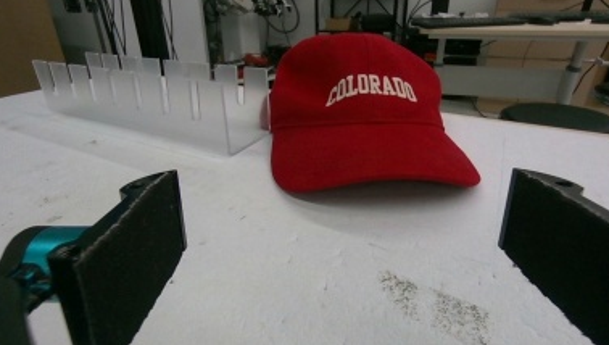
Query: I need to know: is the spot at pixel [553, 116] over 44 cm from the camera? Write 1 for yes and 0 for no.
Result: 1
Query: Say whether the spot at pixel [115, 157] is located less than 10 cm from the camera that shot this. Write 1 for yes and 0 for no.
Result: 0
Query: When you look at this picture and think about how far things are from the camera, which would you say is nearer, the spot at pixel [368, 160] or the spot at pixel [145, 329]? Answer in a sentence.
Result: The spot at pixel [145, 329] is nearer the lens.
Query: The spot at pixel [540, 305] is how far from the camera? Roughly is fine. Answer in a sentence.
Result: The depth is 16 cm.
Query: Please estimate how far the spot at pixel [115, 157] lies from the spot at pixel [377, 4]. Roughly is fine. Tell me briefly.
Result: Looks like 331 cm.
Query: Quick check: how far is the spot at pixel [145, 329] from the spot at pixel [368, 160]? Roughly is fine. Answer in a sentence.
Result: I'd say 16 cm.
